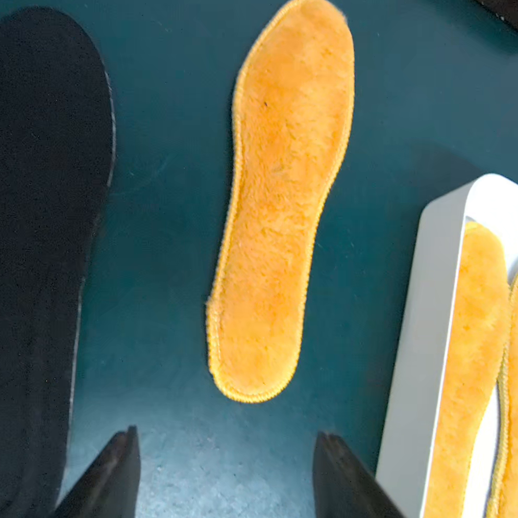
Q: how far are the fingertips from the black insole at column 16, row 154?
About 15.3 cm
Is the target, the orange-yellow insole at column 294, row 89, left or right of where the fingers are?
Right
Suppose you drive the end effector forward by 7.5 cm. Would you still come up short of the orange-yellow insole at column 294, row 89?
Yep
